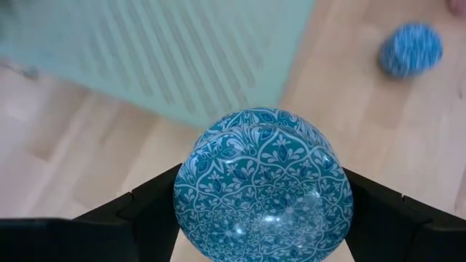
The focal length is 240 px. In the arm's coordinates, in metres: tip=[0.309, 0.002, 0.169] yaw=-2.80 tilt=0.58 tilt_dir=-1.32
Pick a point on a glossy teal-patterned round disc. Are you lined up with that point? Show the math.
Glossy teal-patterned round disc: pixel (263, 185)
Going straight down, the gripper lands at: (257, 174)
Gap right in the image ≈ -0.004 m
Gap up in the image ≈ -0.005 m
Image right, in the arm's axes = (cos(yaw), sin(yaw)) = (cos(-2.80), sin(-2.80)) = (-0.942, -0.335)
Image up, in the arm's axes = (-sin(yaw), cos(yaw)) = (0.335, -0.942)
Move = gap right * image right + gap up * image up = -0.004 * (-0.942, -0.335) + (-0.005) * (0.335, -0.942) = (0.002, 0.006) m
Target = tip + move = (0.309, 0.002) + (0.002, 0.006) = (0.311, 0.008) m
Distance to move = sqrt(0.002^2 + 0.006^2) = 0.006 m
Lined up (within 0.02 m)? 0.006 < 0.02, so yes
